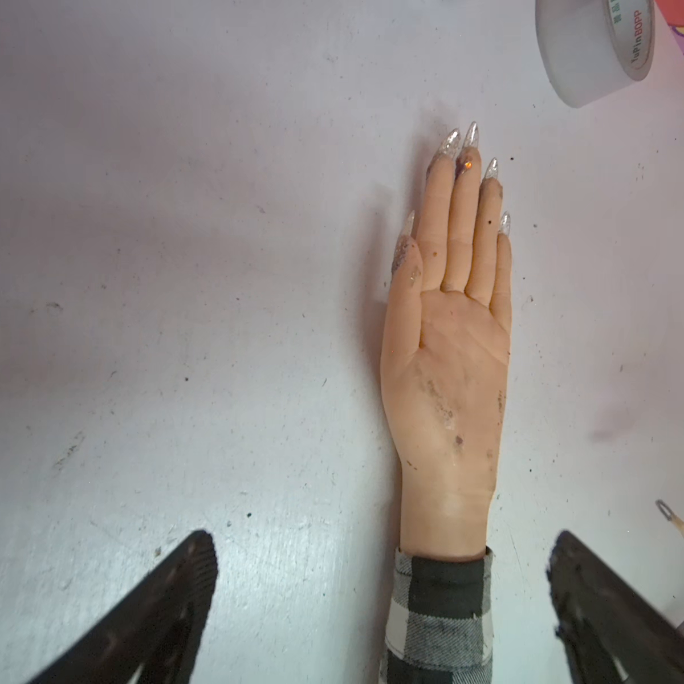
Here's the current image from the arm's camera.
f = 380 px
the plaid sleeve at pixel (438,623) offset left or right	Right: 1in
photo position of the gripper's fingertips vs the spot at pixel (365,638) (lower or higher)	Higher
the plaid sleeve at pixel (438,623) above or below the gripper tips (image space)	Below
